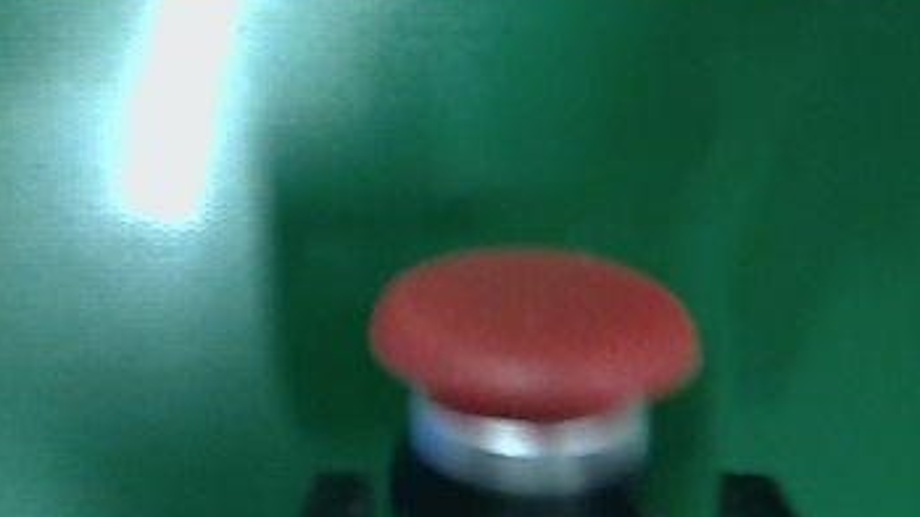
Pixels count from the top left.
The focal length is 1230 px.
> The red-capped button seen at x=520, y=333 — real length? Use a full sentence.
Measured end to end, the red-capped button seen at x=520, y=333 is approximately 40 millimetres.
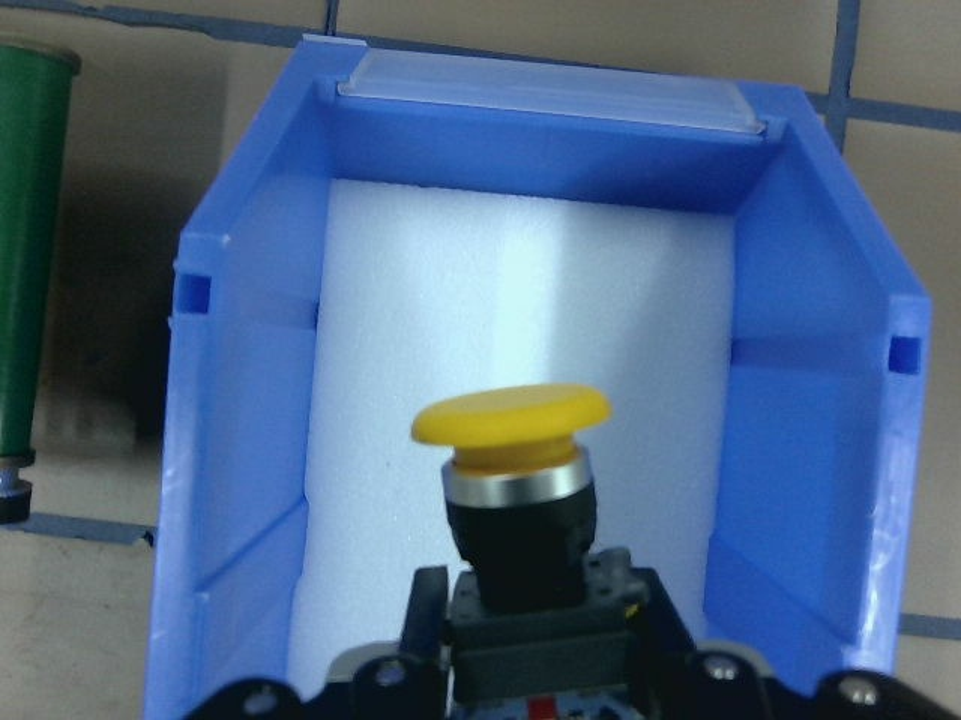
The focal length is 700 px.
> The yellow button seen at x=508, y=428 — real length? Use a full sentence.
Measured end to end, the yellow button seen at x=508, y=428 is approximately 40 millimetres.
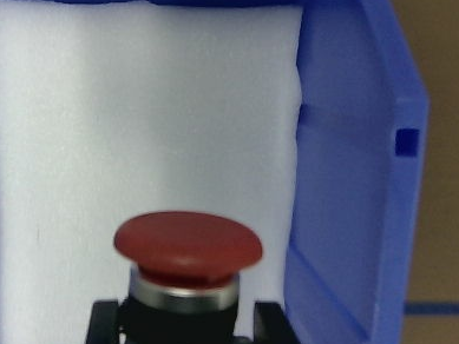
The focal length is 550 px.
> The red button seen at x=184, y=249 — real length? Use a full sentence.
Measured end to end, the red button seen at x=184, y=249 is approximately 40 millimetres.
